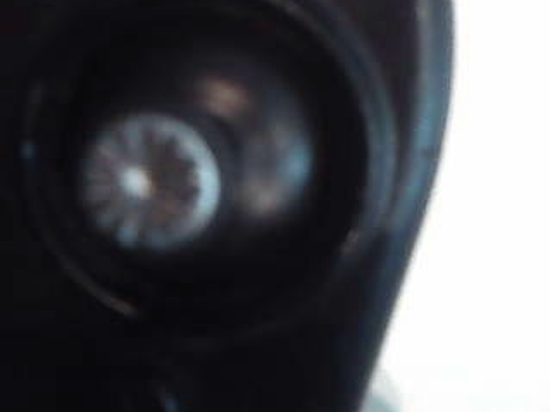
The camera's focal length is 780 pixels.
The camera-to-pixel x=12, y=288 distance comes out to 3 inches.
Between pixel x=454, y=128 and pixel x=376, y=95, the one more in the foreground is pixel x=376, y=95.
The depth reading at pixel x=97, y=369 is 3 inches.
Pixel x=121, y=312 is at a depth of 3 inches.
